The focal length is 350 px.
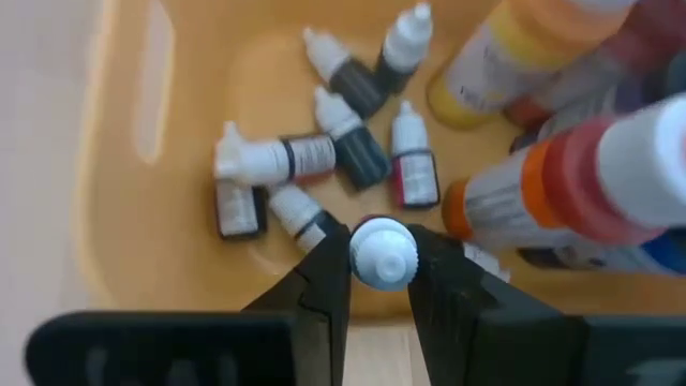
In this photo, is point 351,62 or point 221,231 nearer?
point 221,231

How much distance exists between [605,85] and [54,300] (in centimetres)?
22.2

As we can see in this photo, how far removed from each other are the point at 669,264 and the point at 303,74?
0.500 ft

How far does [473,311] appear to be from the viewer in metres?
0.063

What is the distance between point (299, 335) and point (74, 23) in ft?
0.626

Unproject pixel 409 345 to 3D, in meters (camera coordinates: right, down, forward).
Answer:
(0.028, 0.064, 0.145)

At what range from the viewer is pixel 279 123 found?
15.8 centimetres

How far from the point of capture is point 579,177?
0.089 meters

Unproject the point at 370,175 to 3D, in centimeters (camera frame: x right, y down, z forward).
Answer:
(1.1, -0.8, 14.2)

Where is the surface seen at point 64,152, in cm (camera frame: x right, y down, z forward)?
(-11.6, -1.7, 14.4)

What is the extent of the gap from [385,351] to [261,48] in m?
0.146

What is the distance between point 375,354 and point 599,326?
0.118 metres

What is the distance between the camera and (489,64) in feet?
0.404

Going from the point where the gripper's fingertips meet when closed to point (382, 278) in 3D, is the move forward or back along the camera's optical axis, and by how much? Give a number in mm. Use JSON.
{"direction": "back", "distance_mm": 28}

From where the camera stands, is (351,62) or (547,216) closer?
(547,216)

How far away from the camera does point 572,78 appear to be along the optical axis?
12.8 centimetres

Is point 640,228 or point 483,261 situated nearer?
point 640,228

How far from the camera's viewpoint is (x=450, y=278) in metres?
0.074

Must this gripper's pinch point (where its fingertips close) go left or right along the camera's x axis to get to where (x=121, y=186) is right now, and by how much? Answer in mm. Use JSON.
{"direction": "left", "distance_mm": 64}

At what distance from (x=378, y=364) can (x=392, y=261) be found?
0.081 meters

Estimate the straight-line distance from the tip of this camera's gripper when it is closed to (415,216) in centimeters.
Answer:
5.2

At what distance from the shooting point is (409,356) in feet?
0.473

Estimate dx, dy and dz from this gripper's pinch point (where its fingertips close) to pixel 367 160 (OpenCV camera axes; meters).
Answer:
(0.000, -0.032, 0.033)

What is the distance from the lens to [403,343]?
145mm

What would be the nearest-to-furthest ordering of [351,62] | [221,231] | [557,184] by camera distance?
[557,184], [221,231], [351,62]

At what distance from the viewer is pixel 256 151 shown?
0.427 feet

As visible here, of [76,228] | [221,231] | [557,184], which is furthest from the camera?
[221,231]
